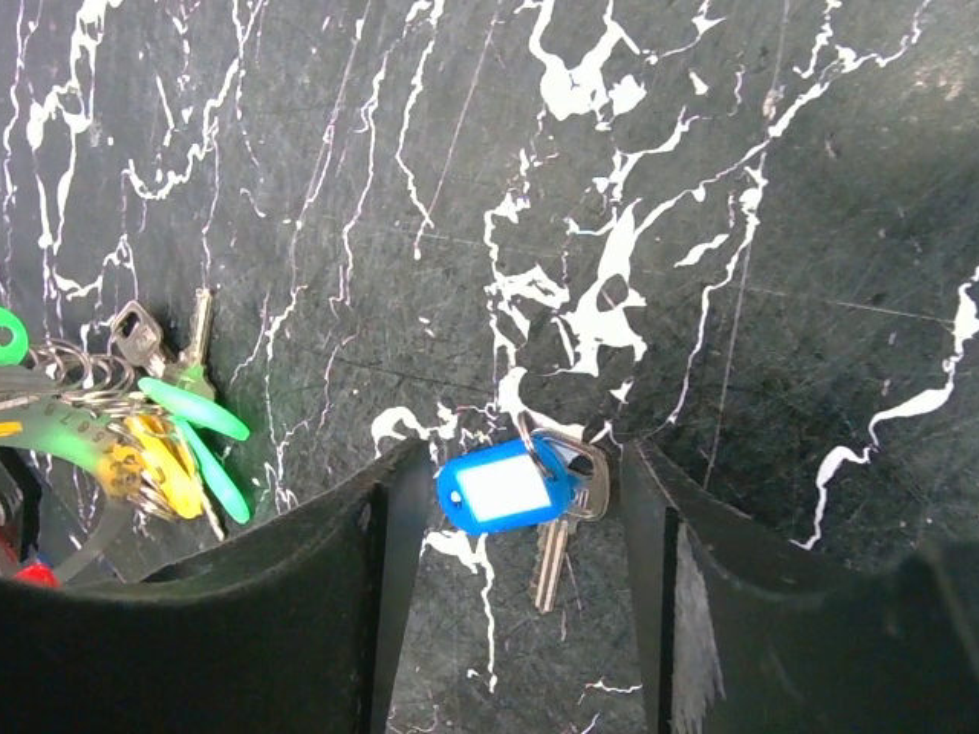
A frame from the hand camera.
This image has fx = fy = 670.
If this photo were mirrored left to right, would the yellow key at column 179, row 485 end up on the right half? Yes
If a strip of tape covers one side edge of the picture far enough to hide the blue key at column 499, row 496 but not the yellow key at column 179, row 485, which edge is it on: left or right? Right
